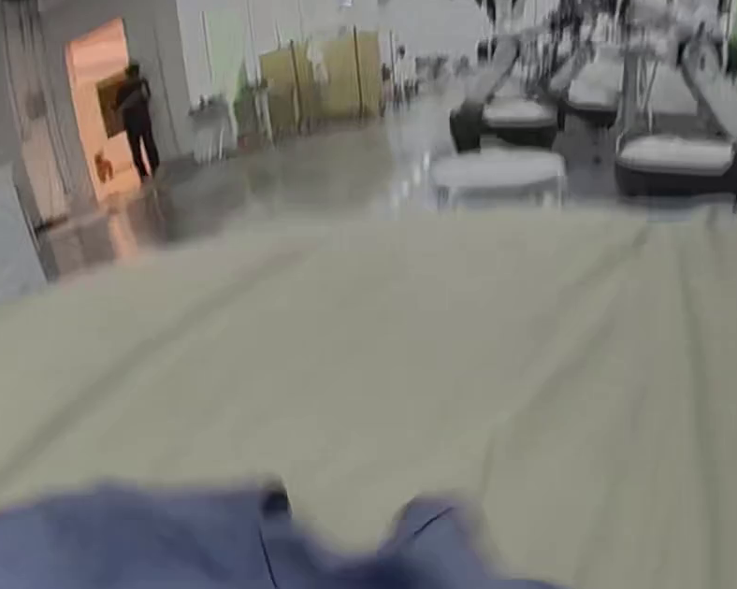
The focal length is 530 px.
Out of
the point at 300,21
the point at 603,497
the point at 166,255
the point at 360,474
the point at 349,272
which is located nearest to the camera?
the point at 603,497

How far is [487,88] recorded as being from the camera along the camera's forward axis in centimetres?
350.1

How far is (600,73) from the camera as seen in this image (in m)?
4.22

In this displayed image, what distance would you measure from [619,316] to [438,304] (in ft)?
0.59

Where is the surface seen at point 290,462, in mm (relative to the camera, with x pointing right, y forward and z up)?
(-58, 360, -111)

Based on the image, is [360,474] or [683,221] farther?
[683,221]

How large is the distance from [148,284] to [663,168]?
75.44 inches

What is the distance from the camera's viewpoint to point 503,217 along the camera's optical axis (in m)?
0.79

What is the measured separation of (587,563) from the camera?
225mm

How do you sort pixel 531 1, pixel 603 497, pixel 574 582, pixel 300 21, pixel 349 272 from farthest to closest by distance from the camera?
pixel 300 21, pixel 531 1, pixel 349 272, pixel 603 497, pixel 574 582

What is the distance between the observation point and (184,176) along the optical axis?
6.64 metres

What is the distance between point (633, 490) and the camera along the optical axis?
261 mm

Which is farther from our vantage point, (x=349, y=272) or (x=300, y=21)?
(x=300, y=21)

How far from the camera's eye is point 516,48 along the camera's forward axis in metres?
3.32

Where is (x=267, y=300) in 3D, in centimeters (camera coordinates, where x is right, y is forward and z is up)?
(-12.2, 64.8, -0.3)

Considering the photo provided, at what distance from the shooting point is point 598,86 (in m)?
4.27

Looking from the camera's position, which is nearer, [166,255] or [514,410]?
[514,410]

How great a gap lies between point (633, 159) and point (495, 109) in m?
1.57

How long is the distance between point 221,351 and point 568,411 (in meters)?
0.36

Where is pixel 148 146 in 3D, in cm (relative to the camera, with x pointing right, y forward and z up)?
(-303.5, 696.0, 210.3)

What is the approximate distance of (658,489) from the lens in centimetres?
25.6

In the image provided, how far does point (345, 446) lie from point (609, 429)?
181 millimetres

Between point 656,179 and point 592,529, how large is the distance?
6.892 feet
